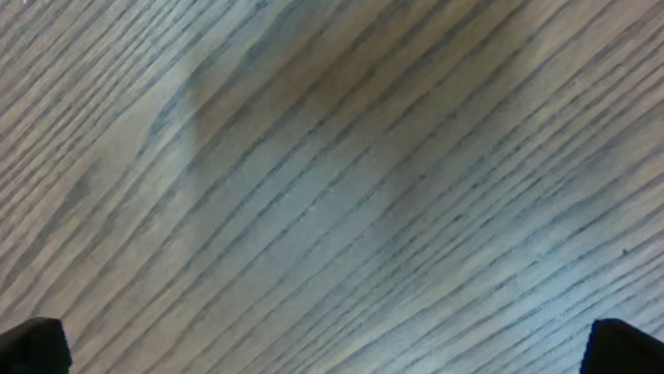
Based on this photo, what's the distance between the surface at 532,287 and the surface at 299,114? In millimetres, please.
I get 111mm.
Say the depth of the surface at 52,280. In millimetres, please.
Approximately 215mm.
the depth at the surface at 386,86? In millimetres, please.
Maybe 188mm.
Depth estimate for the surface at 369,337, please. In millimetres, please.
Roughly 222mm from the viewpoint.
Along the viewing direction, how far away is the surface at 299,114? In millimetres, please.
191mm.
